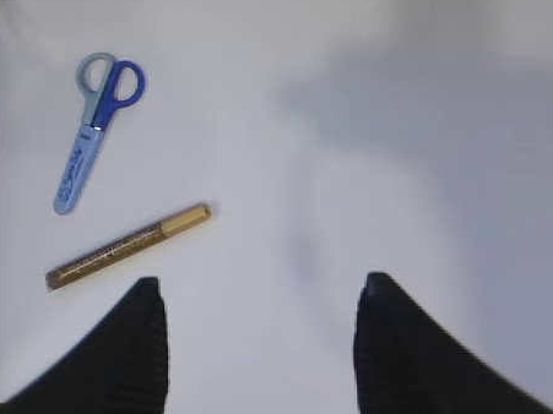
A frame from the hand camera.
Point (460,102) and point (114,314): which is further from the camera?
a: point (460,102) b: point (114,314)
a: point (460,102)
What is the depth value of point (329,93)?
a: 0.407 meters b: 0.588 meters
a: 0.407 meters
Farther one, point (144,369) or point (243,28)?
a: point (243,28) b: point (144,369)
a: point (243,28)
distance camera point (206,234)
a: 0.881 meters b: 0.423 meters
b: 0.423 meters
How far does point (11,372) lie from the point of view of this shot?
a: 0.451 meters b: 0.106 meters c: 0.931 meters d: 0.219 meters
a: 0.451 meters
